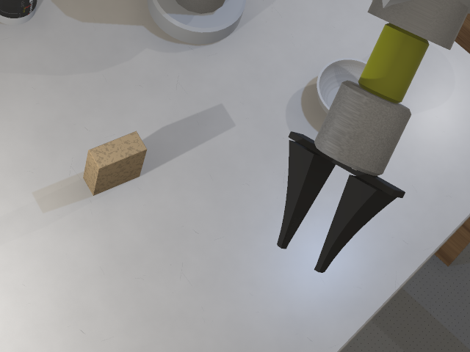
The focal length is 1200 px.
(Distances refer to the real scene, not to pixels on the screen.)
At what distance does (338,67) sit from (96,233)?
15.53 inches

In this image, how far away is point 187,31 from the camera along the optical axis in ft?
5.045

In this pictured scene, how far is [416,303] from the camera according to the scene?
7.594ft

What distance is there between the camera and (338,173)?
151.6 centimetres

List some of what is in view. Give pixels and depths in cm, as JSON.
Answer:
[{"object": "box", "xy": [114, 163], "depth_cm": 138.2}]

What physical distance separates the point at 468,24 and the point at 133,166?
28.86 inches

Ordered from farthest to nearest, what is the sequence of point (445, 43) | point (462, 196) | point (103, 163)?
point (462, 196)
point (103, 163)
point (445, 43)

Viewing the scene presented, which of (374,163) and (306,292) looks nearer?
(374,163)

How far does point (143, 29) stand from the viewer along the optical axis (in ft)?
5.118

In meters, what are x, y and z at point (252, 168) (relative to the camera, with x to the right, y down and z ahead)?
(0.022, -0.010, 1.495)

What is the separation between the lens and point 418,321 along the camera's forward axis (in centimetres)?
229.7

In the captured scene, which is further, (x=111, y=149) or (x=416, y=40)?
(x=111, y=149)

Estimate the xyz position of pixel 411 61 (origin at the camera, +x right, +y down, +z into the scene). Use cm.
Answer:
(14.4, -9.4, 97.5)

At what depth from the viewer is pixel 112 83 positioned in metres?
1.512

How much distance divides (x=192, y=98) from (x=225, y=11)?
12.7 centimetres

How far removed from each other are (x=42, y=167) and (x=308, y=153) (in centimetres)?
51.8

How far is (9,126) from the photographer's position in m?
1.454

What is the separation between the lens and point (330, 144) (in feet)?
3.222
